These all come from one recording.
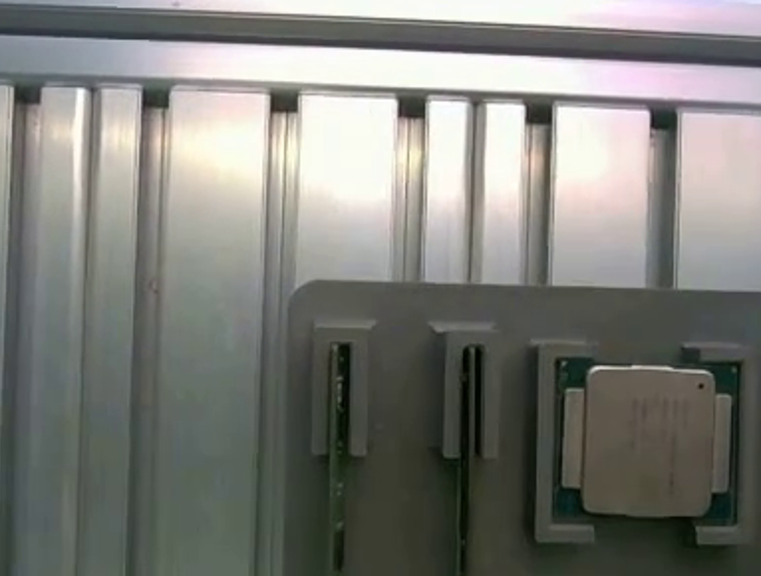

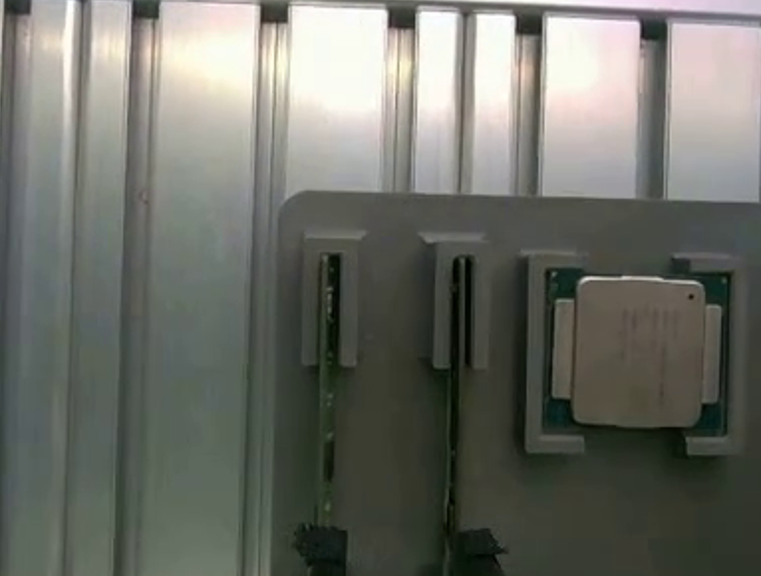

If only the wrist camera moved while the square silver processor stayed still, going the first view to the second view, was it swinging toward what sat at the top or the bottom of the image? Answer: the bottom
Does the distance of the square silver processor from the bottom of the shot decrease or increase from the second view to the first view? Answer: decrease
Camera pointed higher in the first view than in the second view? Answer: yes
